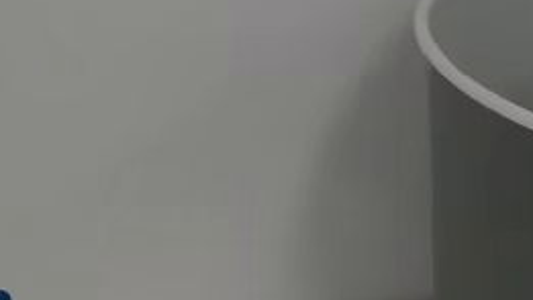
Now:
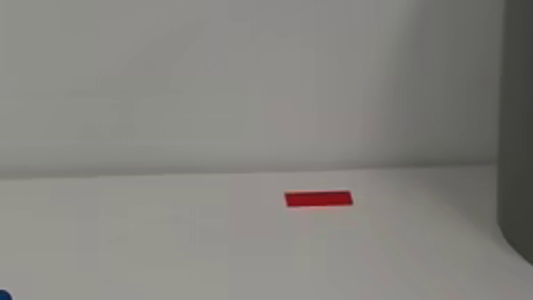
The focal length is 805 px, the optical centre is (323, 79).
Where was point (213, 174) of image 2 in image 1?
out of view
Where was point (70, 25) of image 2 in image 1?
out of view
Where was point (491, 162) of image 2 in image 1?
out of view
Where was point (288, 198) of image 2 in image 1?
out of view
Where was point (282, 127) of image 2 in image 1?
[173, 298]
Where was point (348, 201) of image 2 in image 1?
out of view
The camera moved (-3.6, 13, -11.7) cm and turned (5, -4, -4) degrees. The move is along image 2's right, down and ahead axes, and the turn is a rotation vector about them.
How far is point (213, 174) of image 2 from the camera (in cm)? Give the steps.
In image 1: out of view, so can't triangulate
Estimated depth ≈ 58.4 cm
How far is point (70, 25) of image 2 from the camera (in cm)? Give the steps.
In image 1: out of view, so can't triangulate
Estimated depth ≈ 53.1 cm
